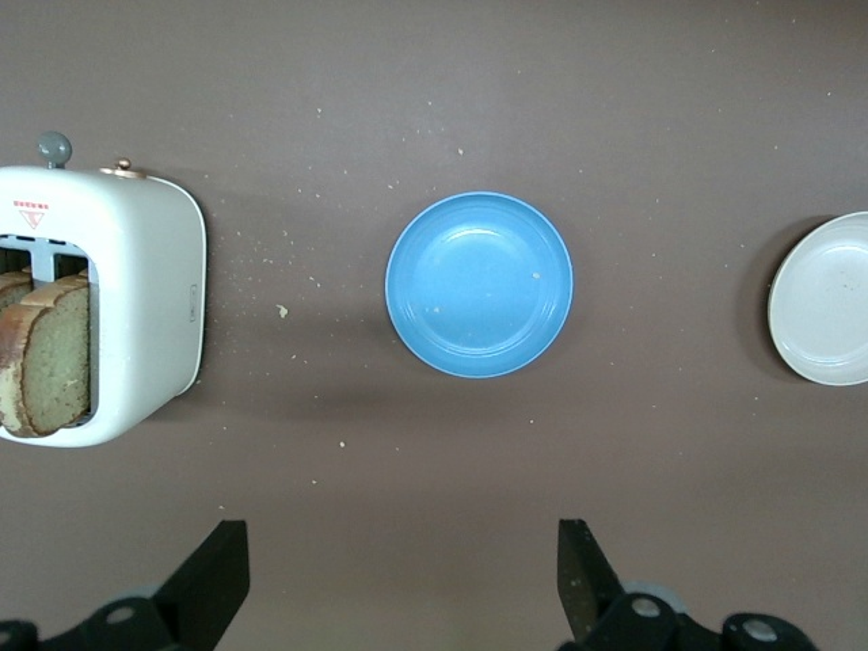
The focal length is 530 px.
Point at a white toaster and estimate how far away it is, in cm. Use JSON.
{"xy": [143, 300], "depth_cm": 42.6}
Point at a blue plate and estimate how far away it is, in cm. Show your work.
Location: (478, 284)
Edge pixels: (384, 284), (574, 284)
Apparent size = 574 - 384 = 190 px
Real size ≈ 20.2 cm
Distance = focal length · real size / apparent size = 530 · 20.2 / 190 = 56.3 cm
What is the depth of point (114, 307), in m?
0.40
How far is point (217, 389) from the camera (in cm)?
58.7
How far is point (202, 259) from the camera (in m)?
0.53
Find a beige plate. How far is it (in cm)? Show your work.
Location: (823, 300)
Edge pixels: (817, 228), (817, 383)
Apparent size = 383 - 228 = 155 px
Real size ≈ 17.7 cm
Distance = focal length · real size / apparent size = 530 · 17.7 / 155 = 60.5 cm
